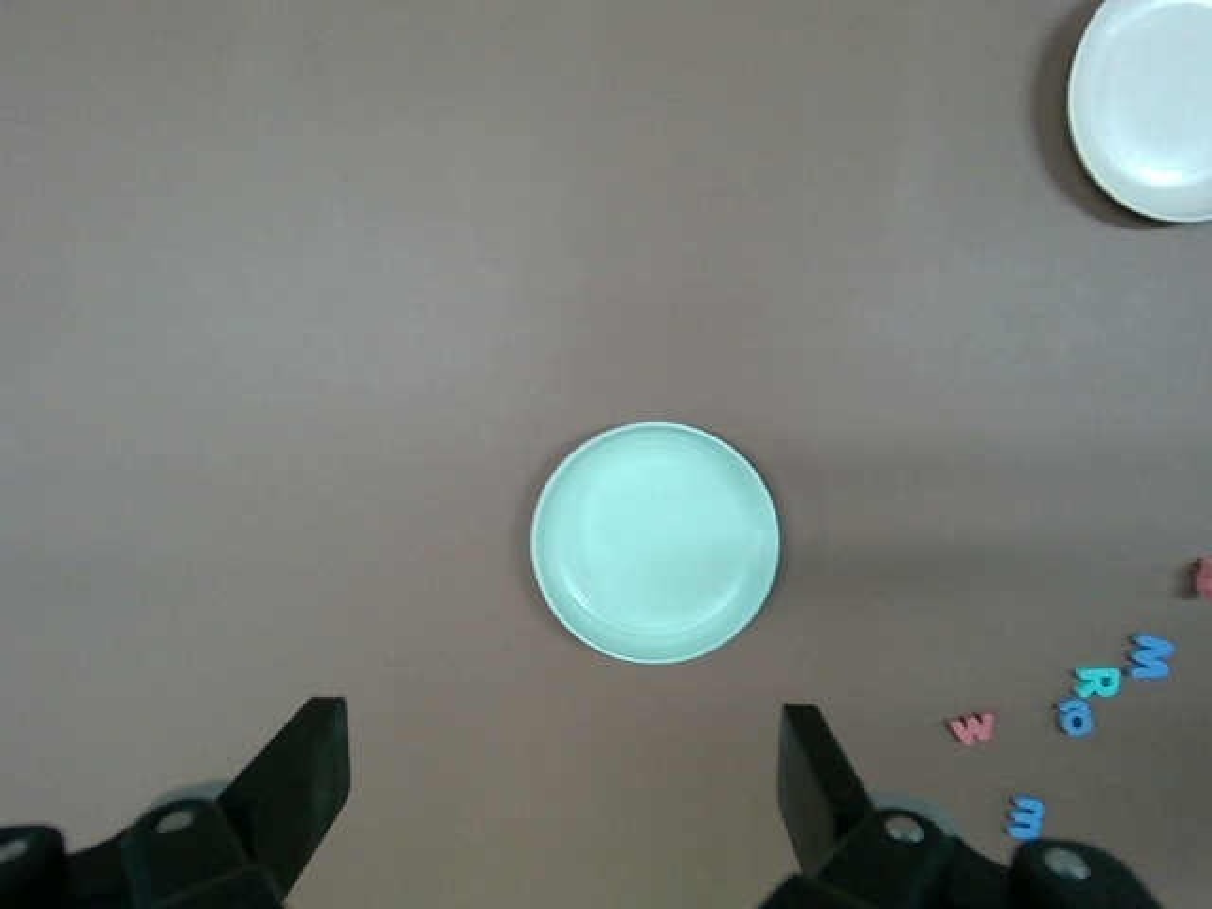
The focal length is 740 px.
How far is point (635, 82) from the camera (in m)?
0.58
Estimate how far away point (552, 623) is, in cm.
62.8
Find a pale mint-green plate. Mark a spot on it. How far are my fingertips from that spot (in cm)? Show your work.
Where the fingertips would meet: pixel (566, 740), depth ≈ 16.4 cm
Pale mint-green plate: pixel (654, 531), depth ≈ 61.5 cm
Forward = object depth − fingertip depth = 61.5 − 16.4 = 45.1 cm
Right of the fingertips ≈ 4.6 cm
Down from the fingertips ≈ -0.5 cm
Distance = √(forward² + right² + down²) = √(45.1² + 4.6² + (-0.5)²) = 45.3 cm
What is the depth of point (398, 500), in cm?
61.5
